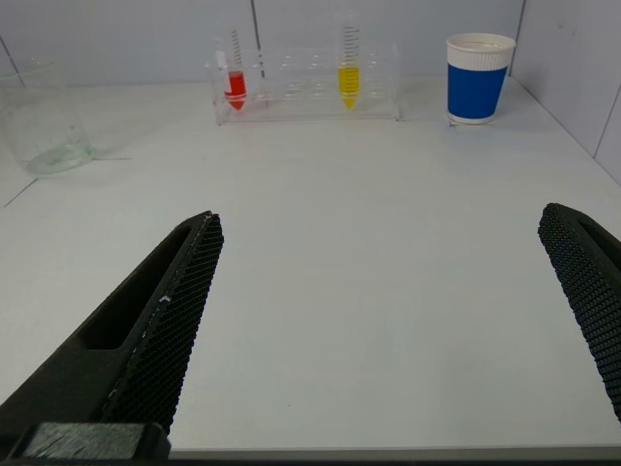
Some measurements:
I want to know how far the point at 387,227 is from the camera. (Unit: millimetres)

Depth: 357 millimetres.

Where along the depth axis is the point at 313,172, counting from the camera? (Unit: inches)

Maybe 17.5 inches.

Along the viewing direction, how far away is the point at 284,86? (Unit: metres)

It's about 0.626 metres away.

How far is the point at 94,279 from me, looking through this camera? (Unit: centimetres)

I'd say 33.6 centimetres.

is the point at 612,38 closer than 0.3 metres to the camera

no

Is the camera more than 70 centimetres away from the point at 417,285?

no

